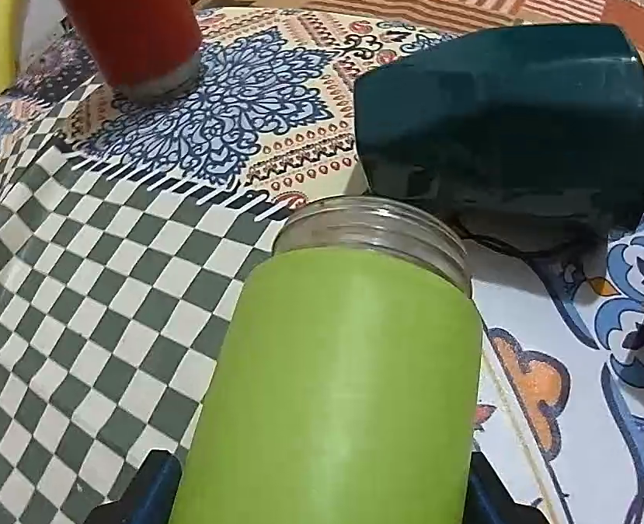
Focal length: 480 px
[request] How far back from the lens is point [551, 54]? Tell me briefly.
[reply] Close to 11.4 centimetres.
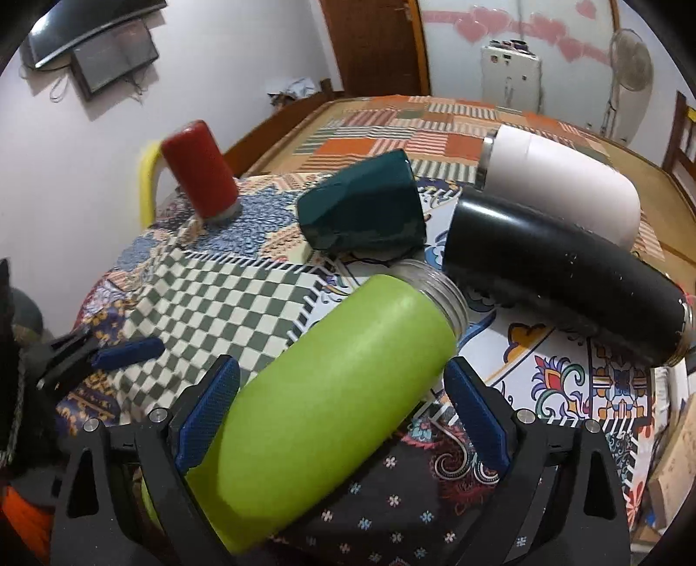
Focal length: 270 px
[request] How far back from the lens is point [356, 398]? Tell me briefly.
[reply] Close to 9.5 centimetres.
